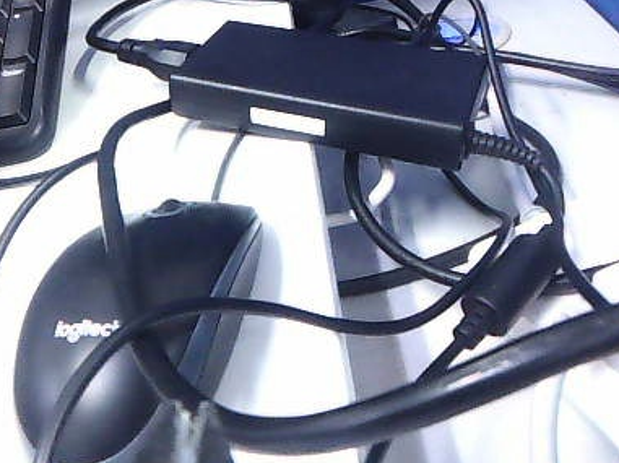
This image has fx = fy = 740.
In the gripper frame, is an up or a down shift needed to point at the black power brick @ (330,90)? Down.
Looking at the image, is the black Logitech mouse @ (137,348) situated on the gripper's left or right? Left.
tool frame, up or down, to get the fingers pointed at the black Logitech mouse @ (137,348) Down.
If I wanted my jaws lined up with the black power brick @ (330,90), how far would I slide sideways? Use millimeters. 35 millimeters to the right.
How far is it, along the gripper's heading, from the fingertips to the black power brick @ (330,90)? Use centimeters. 21.3 centimeters.
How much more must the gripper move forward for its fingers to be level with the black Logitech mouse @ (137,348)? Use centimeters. 5.7 centimeters.
